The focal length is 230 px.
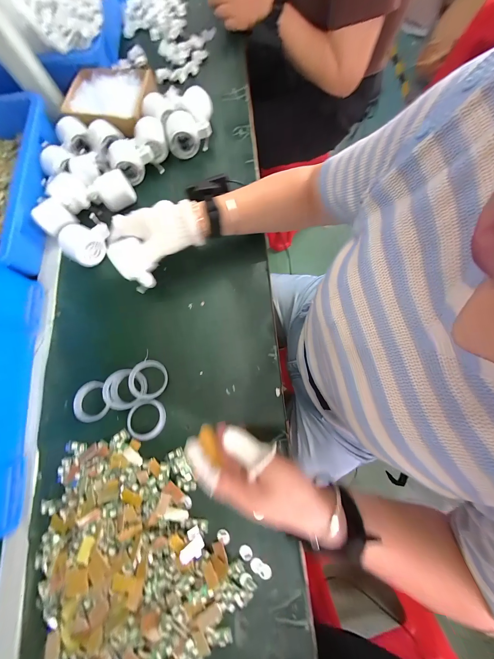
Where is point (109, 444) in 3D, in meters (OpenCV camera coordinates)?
(-0.224, 0.186, 0.373)

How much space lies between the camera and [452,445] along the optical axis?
0.191 m

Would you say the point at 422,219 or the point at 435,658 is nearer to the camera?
the point at 422,219

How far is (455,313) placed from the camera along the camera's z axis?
0.184 m

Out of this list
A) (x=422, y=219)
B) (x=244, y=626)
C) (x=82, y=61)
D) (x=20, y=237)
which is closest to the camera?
(x=422, y=219)

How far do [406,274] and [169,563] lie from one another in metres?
0.463

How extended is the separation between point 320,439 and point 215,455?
31.2cm

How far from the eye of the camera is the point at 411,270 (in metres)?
0.216

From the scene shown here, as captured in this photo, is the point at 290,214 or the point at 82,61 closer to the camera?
the point at 290,214

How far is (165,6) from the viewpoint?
0.608m

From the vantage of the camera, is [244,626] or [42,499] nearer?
[244,626]

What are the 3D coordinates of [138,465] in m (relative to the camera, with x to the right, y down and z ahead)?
(-0.170, 0.214, 0.362)

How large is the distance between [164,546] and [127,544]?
0.054 m

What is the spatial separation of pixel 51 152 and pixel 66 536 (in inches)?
26.68

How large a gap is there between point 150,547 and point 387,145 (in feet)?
1.857

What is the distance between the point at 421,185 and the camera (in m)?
0.195

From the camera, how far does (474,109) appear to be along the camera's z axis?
0.163 meters

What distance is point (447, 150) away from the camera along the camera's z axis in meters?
0.178

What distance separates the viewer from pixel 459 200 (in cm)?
17.7

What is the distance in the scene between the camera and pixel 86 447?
1.217 ft

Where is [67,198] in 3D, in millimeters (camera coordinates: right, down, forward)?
(-347, -252, 444)

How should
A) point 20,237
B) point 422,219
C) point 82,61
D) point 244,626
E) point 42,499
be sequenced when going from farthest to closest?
point 82,61 → point 20,237 → point 42,499 → point 244,626 → point 422,219

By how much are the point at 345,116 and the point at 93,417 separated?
1052 mm
